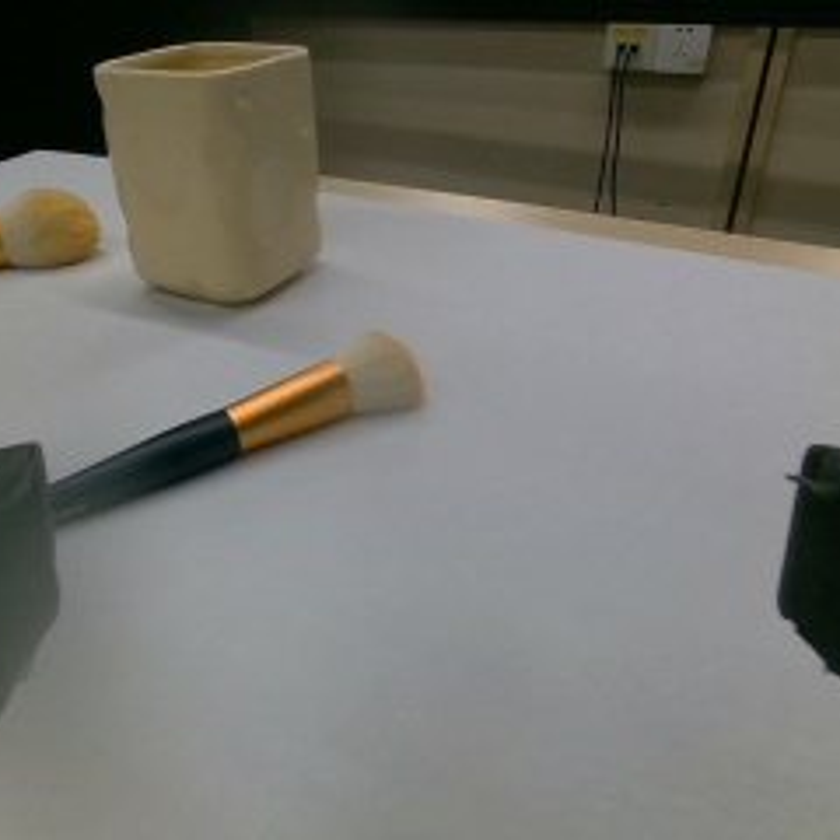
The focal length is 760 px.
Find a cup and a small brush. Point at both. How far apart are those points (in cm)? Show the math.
Cup: at (208, 103), depth ≈ 31.6 cm
Small brush: at (43, 236), depth ≈ 42.0 cm
Difference in the image plane ≈ 11.4 cm
Depth difference = 42.0 - 31.6 = 10.4 cm
Total distance = √(difference in the image plane² + depth difference²) = √(11.4² + 10.4²) = 15.4 cm
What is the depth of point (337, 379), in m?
0.276
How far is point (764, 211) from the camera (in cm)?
135.7
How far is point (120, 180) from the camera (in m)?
0.360
